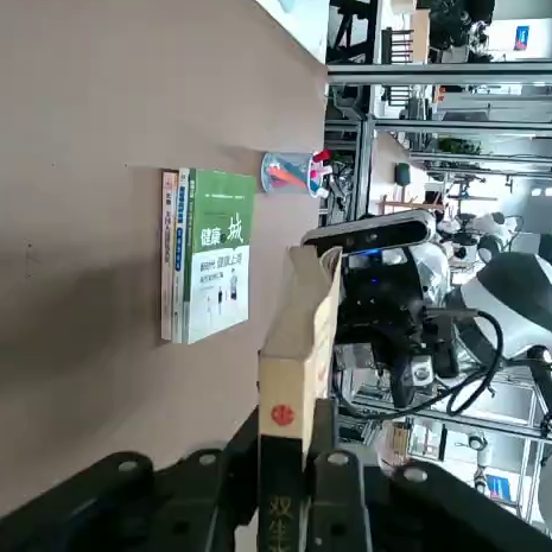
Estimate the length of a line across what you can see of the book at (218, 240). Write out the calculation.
Physical size ≈ 23.6 cm
Edge pixels: (211, 333), (224, 172)
Apparent size = √((224 − 211)² + (333 − 172)²) = 162 px
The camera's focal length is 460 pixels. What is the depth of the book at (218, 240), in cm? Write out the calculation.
Depth = focal length × physical size / apparent size = 460 × 23.6 / 162 = 67.0 cm
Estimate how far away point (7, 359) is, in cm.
41.5
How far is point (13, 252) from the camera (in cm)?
40.8
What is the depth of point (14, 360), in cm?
42.2
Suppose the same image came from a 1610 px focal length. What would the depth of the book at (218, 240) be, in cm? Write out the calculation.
Depth = focal length × physical size / apparent size = 1610 × 23.6 / 162 = 234.5 cm
